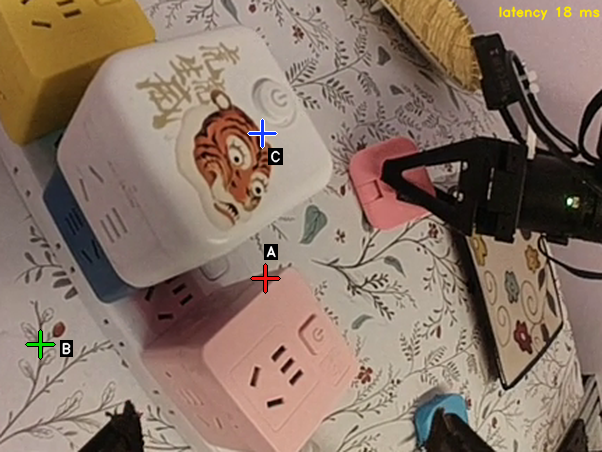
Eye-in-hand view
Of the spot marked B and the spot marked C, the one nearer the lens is the spot marked C.
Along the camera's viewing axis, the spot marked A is 19.4 centimetres out.
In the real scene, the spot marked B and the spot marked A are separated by 11.5 centimetres, point to point.
